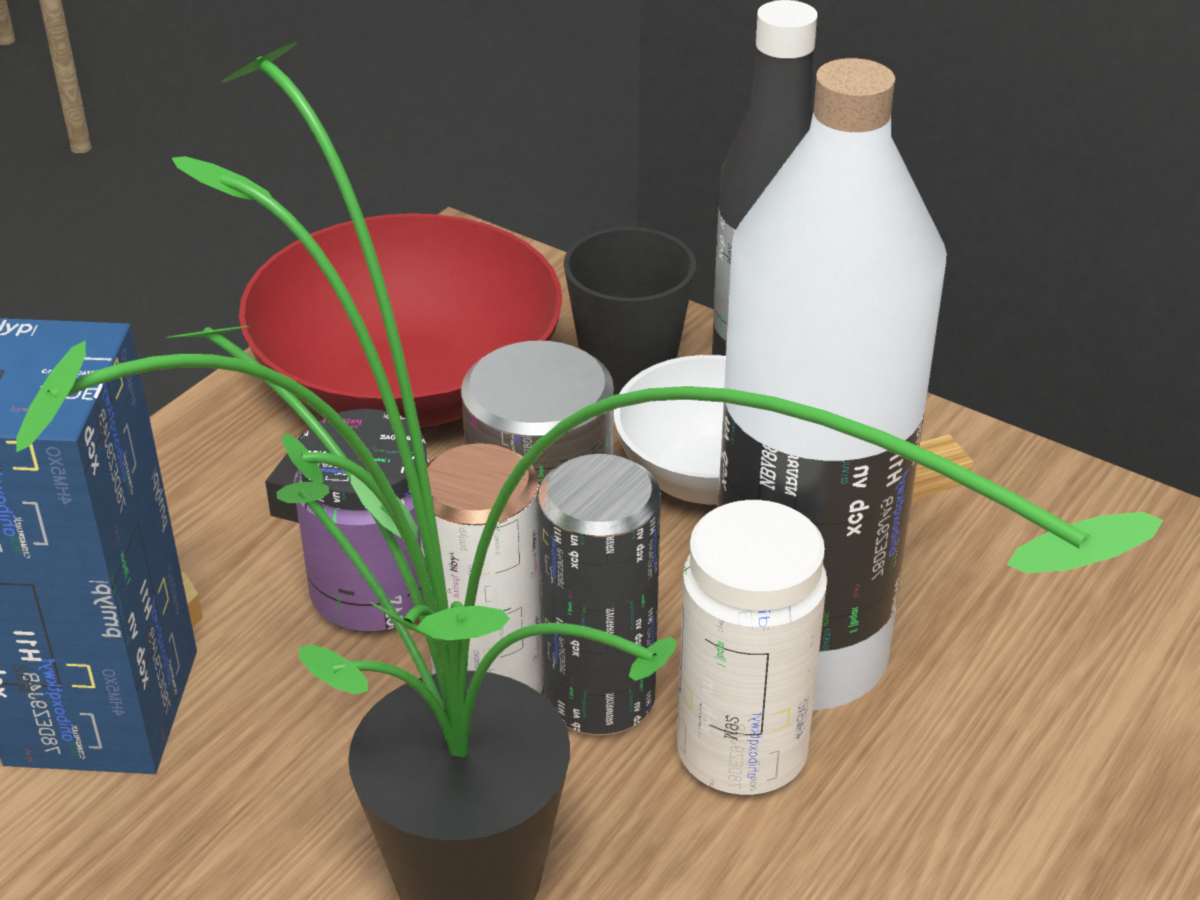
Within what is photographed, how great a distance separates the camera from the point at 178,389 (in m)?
2.136

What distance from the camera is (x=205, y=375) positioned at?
2157 mm

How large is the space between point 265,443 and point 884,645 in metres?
0.371

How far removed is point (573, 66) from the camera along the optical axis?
2.754 metres

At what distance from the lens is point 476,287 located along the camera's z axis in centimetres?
109.5

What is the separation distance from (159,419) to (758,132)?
376 millimetres

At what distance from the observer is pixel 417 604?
0.697 m

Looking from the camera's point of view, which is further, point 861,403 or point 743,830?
point 743,830

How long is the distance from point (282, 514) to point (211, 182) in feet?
1.277

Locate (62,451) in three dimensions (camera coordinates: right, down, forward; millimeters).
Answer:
(-210, 1, 709)

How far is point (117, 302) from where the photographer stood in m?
2.274

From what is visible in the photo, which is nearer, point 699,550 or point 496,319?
point 699,550

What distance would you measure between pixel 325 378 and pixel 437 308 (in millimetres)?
88

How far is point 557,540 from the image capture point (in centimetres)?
77.6

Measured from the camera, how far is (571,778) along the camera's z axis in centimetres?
83.0

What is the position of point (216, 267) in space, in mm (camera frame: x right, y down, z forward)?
(-494, -235, 2334)

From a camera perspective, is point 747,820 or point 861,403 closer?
point 861,403
